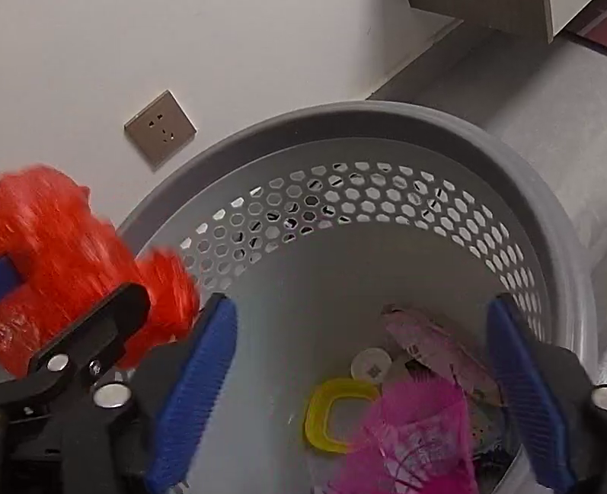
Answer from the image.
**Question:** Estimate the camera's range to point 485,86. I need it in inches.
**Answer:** 34.5 in

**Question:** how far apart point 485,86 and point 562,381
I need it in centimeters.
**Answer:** 93.1 cm

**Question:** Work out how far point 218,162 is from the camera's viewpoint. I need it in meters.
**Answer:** 0.287 m

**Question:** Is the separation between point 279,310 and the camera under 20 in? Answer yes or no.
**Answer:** yes

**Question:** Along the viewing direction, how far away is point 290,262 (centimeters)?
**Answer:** 34.8 cm

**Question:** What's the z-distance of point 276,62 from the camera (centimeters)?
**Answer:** 73.5 cm

